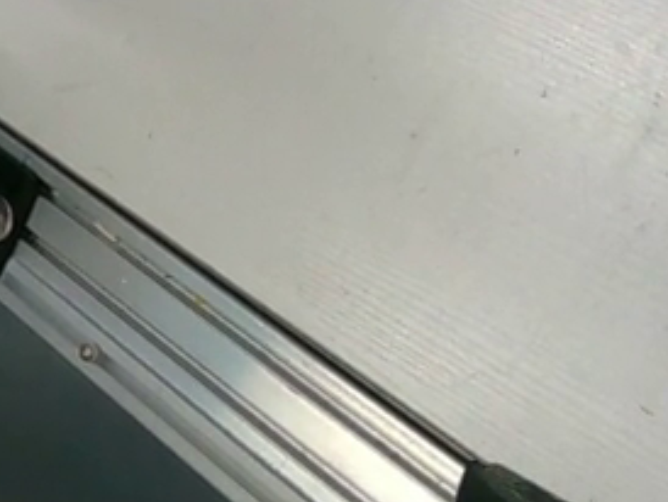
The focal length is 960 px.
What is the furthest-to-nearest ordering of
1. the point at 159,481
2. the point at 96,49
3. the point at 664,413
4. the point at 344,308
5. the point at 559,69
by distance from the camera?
the point at 96,49 → the point at 159,481 → the point at 344,308 → the point at 559,69 → the point at 664,413

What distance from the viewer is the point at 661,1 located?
41.4 centimetres

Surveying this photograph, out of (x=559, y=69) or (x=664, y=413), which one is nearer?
(x=664, y=413)

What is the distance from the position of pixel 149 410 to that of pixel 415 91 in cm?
21.7

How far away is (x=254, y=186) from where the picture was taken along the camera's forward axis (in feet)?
1.620

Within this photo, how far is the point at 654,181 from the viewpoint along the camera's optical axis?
0.408 meters

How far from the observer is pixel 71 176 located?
55.5cm

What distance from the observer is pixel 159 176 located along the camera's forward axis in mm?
522

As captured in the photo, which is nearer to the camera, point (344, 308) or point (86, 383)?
point (344, 308)

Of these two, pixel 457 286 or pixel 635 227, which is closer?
pixel 635 227

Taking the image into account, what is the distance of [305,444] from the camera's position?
469mm

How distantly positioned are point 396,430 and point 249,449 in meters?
0.081

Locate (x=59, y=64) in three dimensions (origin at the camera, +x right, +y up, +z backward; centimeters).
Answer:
(-16.2, 11.0, -56.2)

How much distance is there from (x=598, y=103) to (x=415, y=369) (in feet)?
0.451

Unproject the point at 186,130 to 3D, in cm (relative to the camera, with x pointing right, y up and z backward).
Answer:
(-8.0, 6.4, -51.6)

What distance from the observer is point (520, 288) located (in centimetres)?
42.8

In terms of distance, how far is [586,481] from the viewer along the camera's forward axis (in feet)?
1.339

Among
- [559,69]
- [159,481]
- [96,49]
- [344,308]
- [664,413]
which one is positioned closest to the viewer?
[664,413]

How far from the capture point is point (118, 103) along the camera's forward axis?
0.540 m

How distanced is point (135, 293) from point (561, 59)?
248mm

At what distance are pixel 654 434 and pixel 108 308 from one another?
0.954 ft

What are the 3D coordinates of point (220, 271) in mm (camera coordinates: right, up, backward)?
(-60, -11, -499)

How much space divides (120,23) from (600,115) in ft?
0.887
